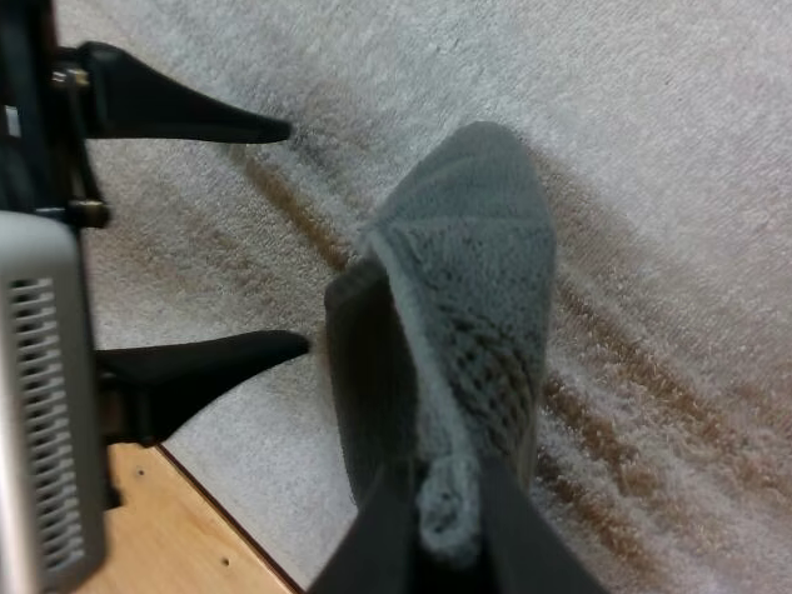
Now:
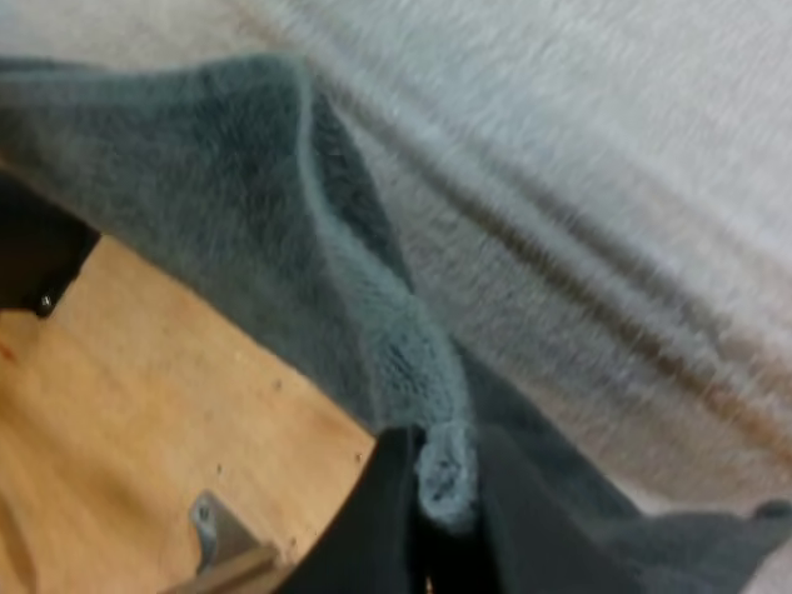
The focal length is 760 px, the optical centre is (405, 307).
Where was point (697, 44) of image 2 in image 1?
[623, 136]
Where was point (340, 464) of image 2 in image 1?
[208, 564]
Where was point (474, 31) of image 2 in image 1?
[389, 86]
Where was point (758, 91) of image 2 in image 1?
[682, 198]
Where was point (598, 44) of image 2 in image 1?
[521, 120]
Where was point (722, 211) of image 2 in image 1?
[634, 322]
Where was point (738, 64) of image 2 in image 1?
[664, 165]
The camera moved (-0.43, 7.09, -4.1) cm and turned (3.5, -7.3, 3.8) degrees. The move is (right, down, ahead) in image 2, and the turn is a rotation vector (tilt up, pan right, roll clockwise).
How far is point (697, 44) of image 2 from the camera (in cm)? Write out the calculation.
Match in image 1: (623, 136)
Lens distortion: small
With the camera's turn undone = (623, 136) rotated by (-3.5, 7.3, -3.8) degrees = (718, 160)
Disparity in y = 160 - 44 = 116 px
Pixels from centre = 160 - 307 = -147 px
Depth = (focal length * move down - pixels from centre * move ahead) / disparity = (760 * 7.09 - (-147) * (-4.1)) / 116 = (5388.4 - 602.7) / 116 = 4785.7 / 116 = 41.3 cm
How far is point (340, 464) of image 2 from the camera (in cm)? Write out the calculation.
Match in image 1: (208, 564)
Lens distortion: small
With the camera's turn undone = (208, 564) rotated by (-3.5, 7.3, -3.8) degrees = (324, 620)
Disparity in y = 620 - 464 = 156 px
Pixels from centre = 620 - 307 = 313 px
Depth = (focal length * move down - pixels from centre * move ahead) / disparity = (760 * 7.09 - 313 * (-4.1)) / 156 = (5388.4 - (-1283.3)) / 156 = 6671.7 / 156 = 42.8 cm
